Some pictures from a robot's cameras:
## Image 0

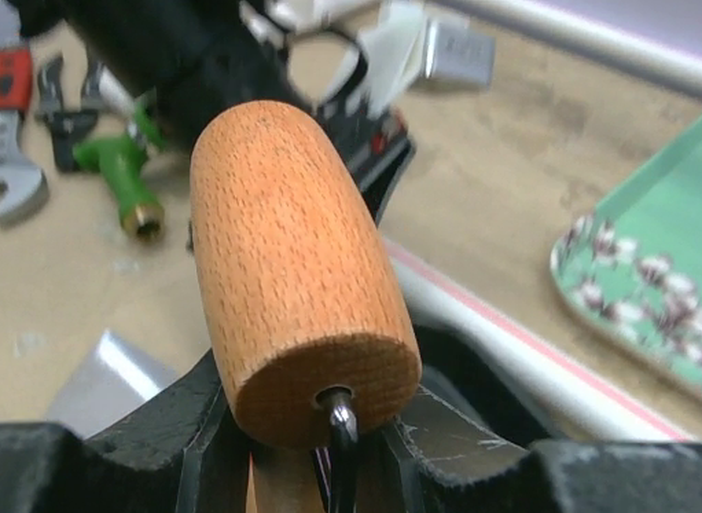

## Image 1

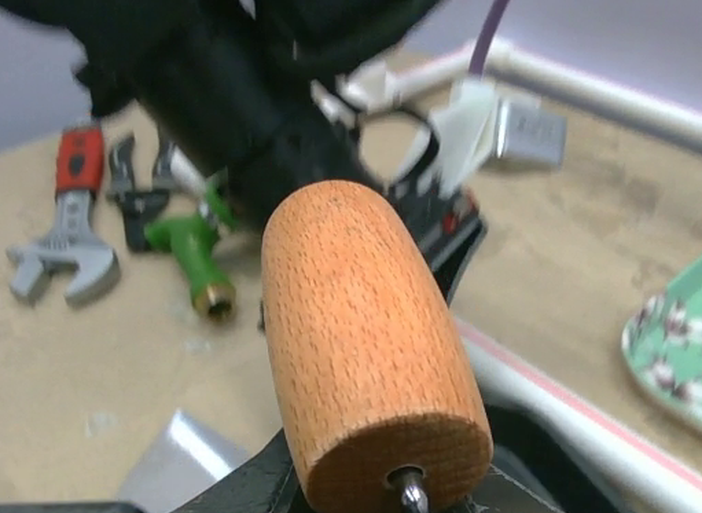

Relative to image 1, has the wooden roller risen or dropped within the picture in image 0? risen
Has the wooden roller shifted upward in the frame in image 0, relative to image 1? yes
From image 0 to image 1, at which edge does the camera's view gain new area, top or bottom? top
